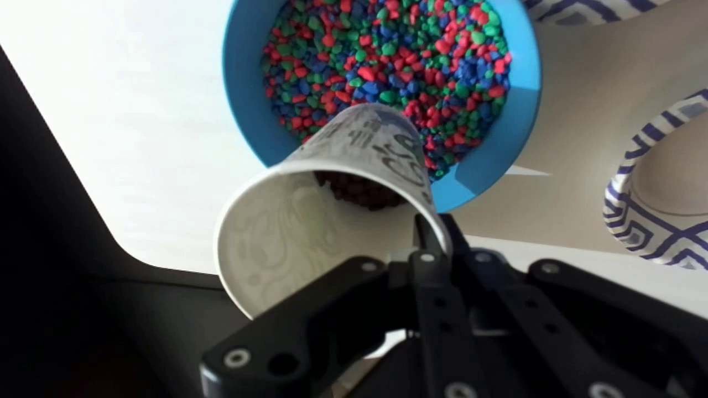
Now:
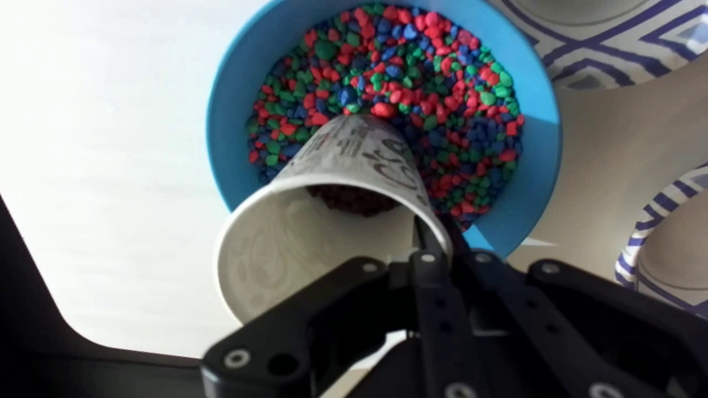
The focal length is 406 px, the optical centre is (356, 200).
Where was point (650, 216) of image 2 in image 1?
[638, 146]
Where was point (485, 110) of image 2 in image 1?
[475, 49]
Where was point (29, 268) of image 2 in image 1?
[80, 201]
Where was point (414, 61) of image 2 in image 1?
[409, 3]
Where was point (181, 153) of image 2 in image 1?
[204, 94]
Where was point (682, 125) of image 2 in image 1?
[678, 55]
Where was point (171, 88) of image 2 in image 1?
[189, 32]
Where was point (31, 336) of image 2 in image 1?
[89, 260]
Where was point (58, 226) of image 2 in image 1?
[103, 162]
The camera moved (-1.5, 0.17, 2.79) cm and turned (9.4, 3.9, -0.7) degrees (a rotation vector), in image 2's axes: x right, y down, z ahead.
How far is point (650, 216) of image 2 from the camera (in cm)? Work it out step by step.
Same point in image 1: (638, 146)
Lens distortion: small
With the camera's turn undone = (638, 146) rotated by (-9.4, -3.9, 0.7) degrees = (597, 217)
Shift in x = 597 - 650 = -53 px
Pixels from centre = 597 - 356 = 241 px
Depth = (focal length × move right - pixels from centre × move ahead) / shift = (406 × (-1.5) - 241 × 2.79) / (-53) = (-609 - 672.39) / (-53) = -1281.39 / (-53) = 24.2 cm
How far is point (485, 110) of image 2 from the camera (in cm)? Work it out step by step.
Same point in image 1: (475, 49)
Lens distortion: small
With the camera's turn undone = (475, 49) rotated by (-9.4, -3.9, 0.7) degrees = (442, 124)
Shift in x = 442 - 485 = -43 px
Pixels from centre = 442 - 356 = 86 px
Depth = (focal length × move right - pixels from centre × move ahead) / shift = (406 × (-1.5) - 86 × 2.79) / (-43) = (-609 - 239.94) / (-43) = -848.94 / (-43) = 19.7 cm
